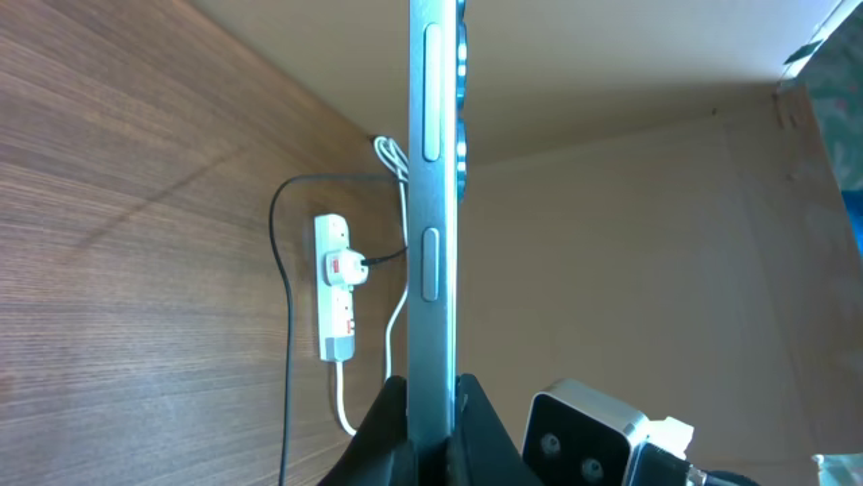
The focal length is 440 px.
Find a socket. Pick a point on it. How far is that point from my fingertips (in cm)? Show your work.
Where the fingertips would meet: pixel (428, 399), depth ≈ 9.5 cm
Socket: pixel (331, 224), depth ≈ 62.2 cm
Ahead = object depth − fingertip depth = 62.2 − 9.5 = 52.7 cm
Right of the fingertips ≈ -14.4 cm
Down from the fingertips ≈ -6.1 cm
Straight-line distance = √(ahead² + right² + down²) = √(52.7² + (-14.4)² + (-6.1)²) = 55.0 cm
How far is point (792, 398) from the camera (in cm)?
74.1
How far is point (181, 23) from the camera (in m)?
0.455
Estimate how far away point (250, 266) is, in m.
0.492
